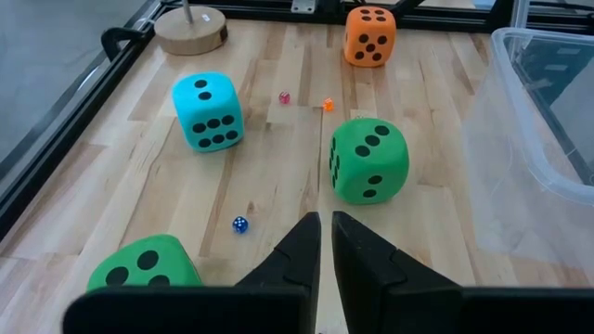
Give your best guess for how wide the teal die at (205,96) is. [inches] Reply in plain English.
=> Side to side, the width of the teal die at (205,96) is about 3.0 in.
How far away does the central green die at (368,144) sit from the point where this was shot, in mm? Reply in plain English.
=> The central green die at (368,144) sits 338 mm from the camera.
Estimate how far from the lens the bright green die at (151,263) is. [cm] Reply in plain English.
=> In this image, the depth of the bright green die at (151,263) is roughly 24.9 cm.
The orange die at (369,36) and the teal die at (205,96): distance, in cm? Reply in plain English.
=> In the real scene, the orange die at (369,36) and the teal die at (205,96) are separated by 30.7 cm, point to point.
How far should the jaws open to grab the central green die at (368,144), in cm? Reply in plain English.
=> The estimated width of the central green die at (368,144) is 9.0 cm.
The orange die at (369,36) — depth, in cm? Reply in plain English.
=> From the viewpoint of this photo, the orange die at (369,36) is 51.7 cm away.
